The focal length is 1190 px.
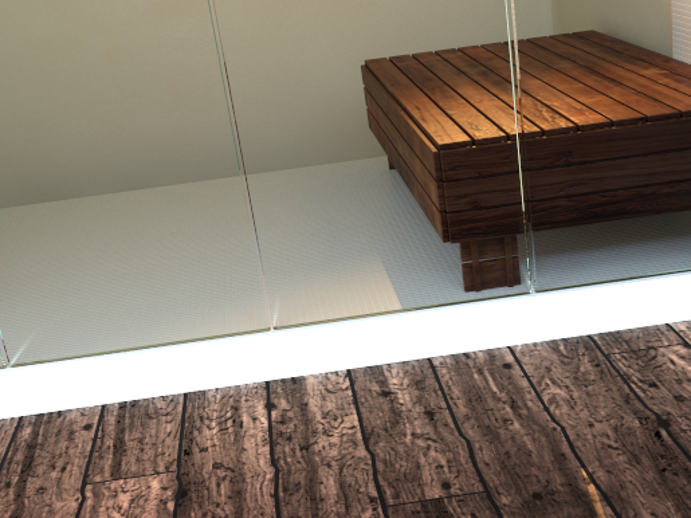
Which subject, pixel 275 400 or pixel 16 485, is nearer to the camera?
pixel 16 485

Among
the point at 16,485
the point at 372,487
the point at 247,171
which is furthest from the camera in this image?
the point at 247,171

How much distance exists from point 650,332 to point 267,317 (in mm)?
992

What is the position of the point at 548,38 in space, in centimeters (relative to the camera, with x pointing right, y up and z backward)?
(48, 53, -287)

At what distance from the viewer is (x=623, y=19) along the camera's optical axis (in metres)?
2.88

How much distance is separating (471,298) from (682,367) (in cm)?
56

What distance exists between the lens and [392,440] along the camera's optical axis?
105 inches

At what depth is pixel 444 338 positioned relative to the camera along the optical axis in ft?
10.1

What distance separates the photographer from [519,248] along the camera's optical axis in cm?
304

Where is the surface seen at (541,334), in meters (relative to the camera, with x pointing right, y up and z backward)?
(0.51, -0.20, -3.10)

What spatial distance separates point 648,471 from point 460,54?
1.09m

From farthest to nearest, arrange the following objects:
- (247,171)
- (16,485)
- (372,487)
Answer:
(247,171) > (16,485) > (372,487)

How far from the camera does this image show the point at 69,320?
2.99 meters

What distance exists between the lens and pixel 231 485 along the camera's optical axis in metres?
2.55

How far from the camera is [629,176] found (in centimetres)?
300

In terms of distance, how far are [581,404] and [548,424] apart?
0.40ft

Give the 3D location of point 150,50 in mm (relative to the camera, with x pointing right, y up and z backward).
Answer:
(-451, 483, -2792)

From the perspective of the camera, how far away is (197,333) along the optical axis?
120 inches

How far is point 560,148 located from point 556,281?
0.35 m

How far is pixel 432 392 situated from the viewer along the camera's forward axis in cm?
288

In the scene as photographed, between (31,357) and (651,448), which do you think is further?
(31,357)

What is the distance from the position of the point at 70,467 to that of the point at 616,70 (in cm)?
161
